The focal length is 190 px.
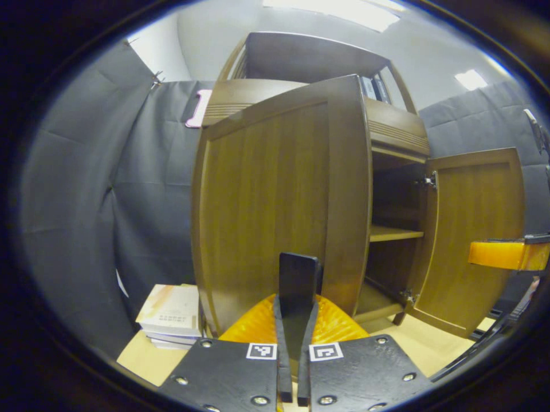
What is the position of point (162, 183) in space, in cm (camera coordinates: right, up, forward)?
(-54.9, 12.3, 76.8)

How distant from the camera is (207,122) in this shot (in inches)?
12.32

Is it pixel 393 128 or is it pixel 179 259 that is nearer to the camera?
pixel 393 128

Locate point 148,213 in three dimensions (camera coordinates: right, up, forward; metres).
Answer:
(-0.609, -0.035, 0.726)

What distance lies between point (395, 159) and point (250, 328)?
51.9 cm

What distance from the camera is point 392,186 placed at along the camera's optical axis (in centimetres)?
53.6

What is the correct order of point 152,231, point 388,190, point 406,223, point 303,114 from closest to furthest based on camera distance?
1. point 303,114
2. point 406,223
3. point 388,190
4. point 152,231

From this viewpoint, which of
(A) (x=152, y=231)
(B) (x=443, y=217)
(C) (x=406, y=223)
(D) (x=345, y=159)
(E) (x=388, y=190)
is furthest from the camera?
(A) (x=152, y=231)

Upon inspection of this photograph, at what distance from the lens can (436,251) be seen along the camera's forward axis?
321 mm

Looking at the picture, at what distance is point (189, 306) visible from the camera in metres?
0.433

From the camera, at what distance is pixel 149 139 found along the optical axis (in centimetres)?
74.2

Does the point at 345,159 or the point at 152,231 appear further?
the point at 152,231

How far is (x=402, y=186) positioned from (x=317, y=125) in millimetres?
485

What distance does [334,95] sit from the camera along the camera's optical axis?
0.471 ft

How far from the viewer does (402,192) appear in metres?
0.482

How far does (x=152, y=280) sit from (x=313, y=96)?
3.314 feet

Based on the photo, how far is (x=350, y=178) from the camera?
0.459 ft

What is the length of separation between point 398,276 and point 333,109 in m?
0.603

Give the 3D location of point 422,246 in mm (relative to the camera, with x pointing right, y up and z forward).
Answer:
(407, -130, 375)

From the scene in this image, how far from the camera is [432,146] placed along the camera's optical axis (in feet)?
2.753

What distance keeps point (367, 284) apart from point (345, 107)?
75.3 centimetres

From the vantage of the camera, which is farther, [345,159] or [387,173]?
[387,173]

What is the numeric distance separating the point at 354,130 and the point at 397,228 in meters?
0.491
